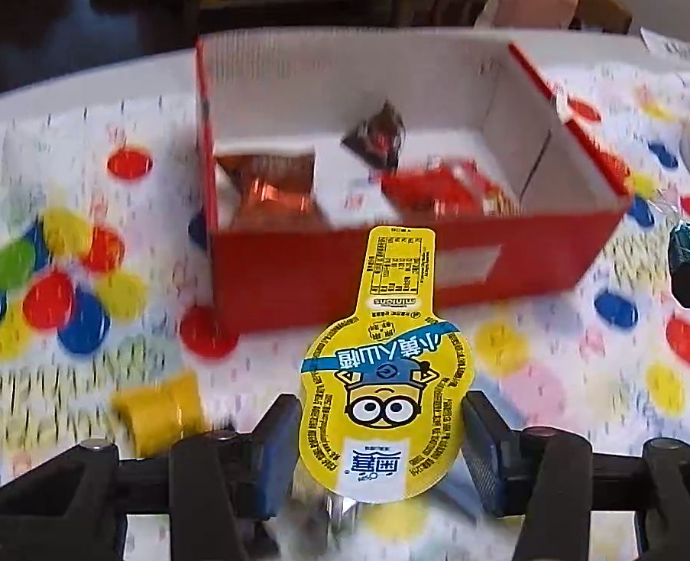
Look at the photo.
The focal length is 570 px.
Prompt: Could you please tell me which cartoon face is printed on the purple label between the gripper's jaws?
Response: The label is actually yellow rather than purple, and the face printed on it is a Minion.

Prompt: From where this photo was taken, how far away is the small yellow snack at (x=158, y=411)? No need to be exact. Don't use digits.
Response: thirty-two centimetres

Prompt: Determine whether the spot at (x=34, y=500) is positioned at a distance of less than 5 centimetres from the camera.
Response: no

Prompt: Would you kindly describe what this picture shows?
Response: A black gripper is positioned around a yellow Minion label, in front of an open red box holding a few wrapped items, on a table covered with a colourful balloon-patterned cloth.

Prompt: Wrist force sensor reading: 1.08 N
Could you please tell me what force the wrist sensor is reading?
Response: It reads 1.08 N.

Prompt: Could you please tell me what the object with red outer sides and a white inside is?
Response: It is an open box with a few wrapped items inside.

